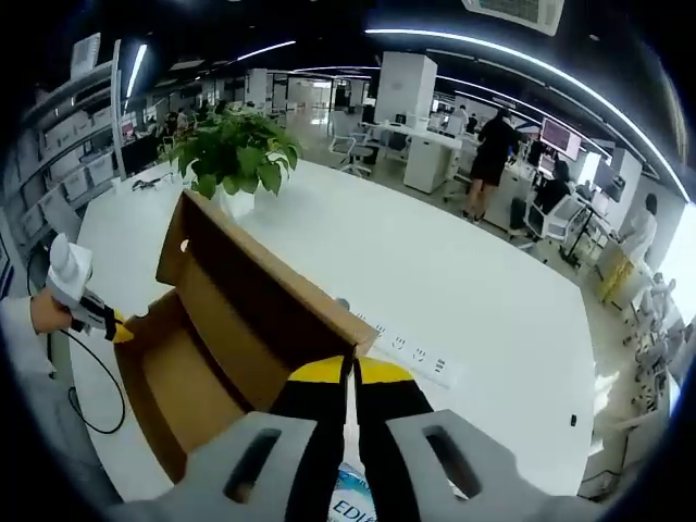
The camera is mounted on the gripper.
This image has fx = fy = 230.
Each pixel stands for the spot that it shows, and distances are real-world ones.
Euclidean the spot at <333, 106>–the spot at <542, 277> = 617.8 cm
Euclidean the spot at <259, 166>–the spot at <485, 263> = 65.4 cm
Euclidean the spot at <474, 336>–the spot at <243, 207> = 68.8 cm
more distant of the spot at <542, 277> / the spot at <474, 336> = the spot at <542, 277>
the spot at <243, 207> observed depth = 62.5 cm
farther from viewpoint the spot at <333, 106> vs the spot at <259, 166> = the spot at <333, 106>
